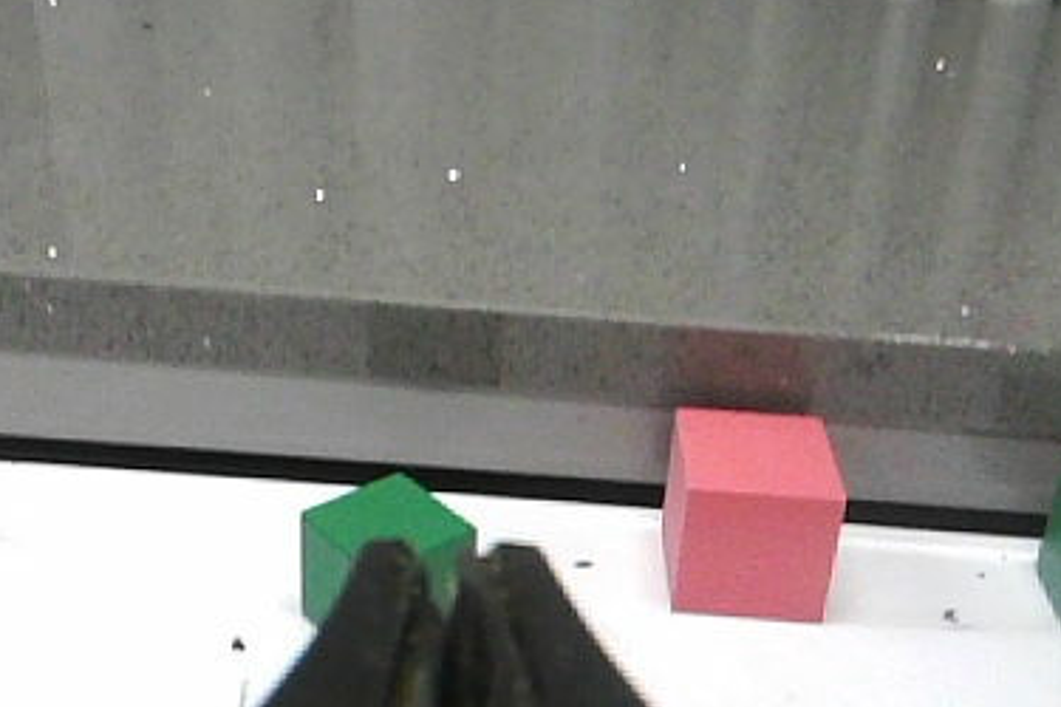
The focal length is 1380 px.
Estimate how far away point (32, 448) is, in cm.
63.0
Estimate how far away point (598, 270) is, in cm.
61.1
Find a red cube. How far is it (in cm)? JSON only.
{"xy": [756, 496], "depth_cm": 52.0}
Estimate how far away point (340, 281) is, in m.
0.59
